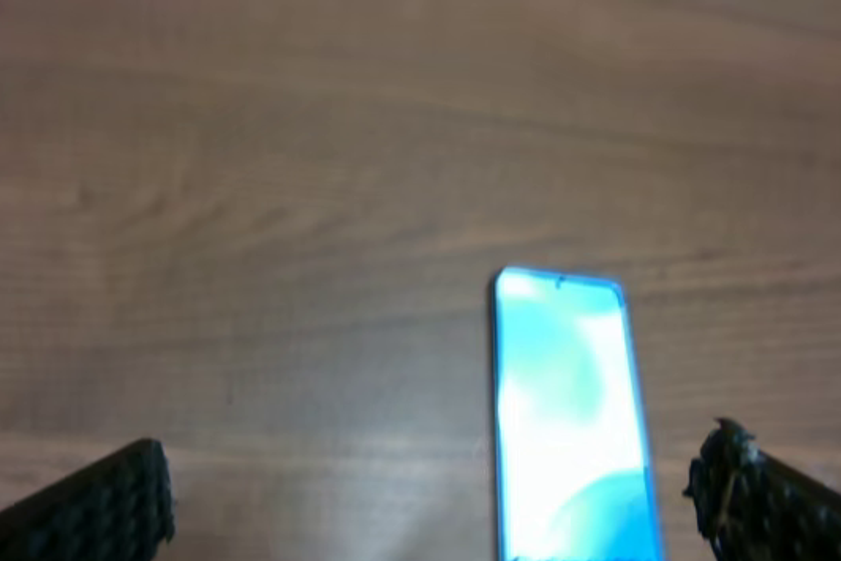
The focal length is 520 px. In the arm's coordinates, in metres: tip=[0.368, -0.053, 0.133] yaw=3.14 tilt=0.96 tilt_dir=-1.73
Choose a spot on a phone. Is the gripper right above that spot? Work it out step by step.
Phone: pixel (579, 504)
Spot straight below the gripper: (347, 516)
Gap right in the image ≈ 0.103 m
Gap up in the image ≈ 0.005 m
Image right, in the arm's axes = (cos(yaw), sin(yaw)) = (cos(3.14), sin(3.14)) = (-1.000, 0.002)
Image up, in the arm's axes = (-sin(yaw), cos(yaw)) = (-0.002, -1.000)
Move = gap right · image right + gap up · image up = 0.103 · (-1.000, 0.002) + 0.005 · (-0.002, -1.000) = (-0.103, -0.005) m
Goal = tip + move = (0.368, -0.053) + (-0.103, -0.005) = (0.265, -0.058) m
Length of the move = √((-0.103)² + (-0.005)²) = 0.103 m
Lined up (within 0.02 m)? 0.103 ≥ 0.02, so no
